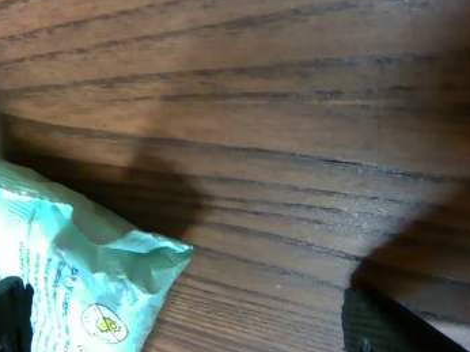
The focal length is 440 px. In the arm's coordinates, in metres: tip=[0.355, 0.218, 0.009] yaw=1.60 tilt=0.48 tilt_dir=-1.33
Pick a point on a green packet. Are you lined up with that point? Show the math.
Green packet: pixel (15, 226)
Going straight down, the gripper lands at: (231, 251)
Error right in the image ≈ -0.049 m
Error up in the image ≈ 0.005 m
Image right, in the arm's axes = (cos(yaw), sin(yaw)) = (cos(1.60), sin(1.60)) = (-0.029, 1.000)
Image up, in the arm's axes = (-sin(yaw), cos(yaw)) = (-1.000, -0.029)
Move = error right * image right + error up * image up = -0.049 * (-0.029, 1.000) + 0.005 * (-1.000, -0.029) = (-0.004, -0.049) m
Goal = tip + move = (0.355, 0.218) + (-0.004, -0.049) = (0.351, 0.169) m
Distance to move = sqrt((-0.004)^2 + (-0.049)^2) = 0.049 m
Lined up (within 0.02 m)? 0.049 >= 0.02, so no
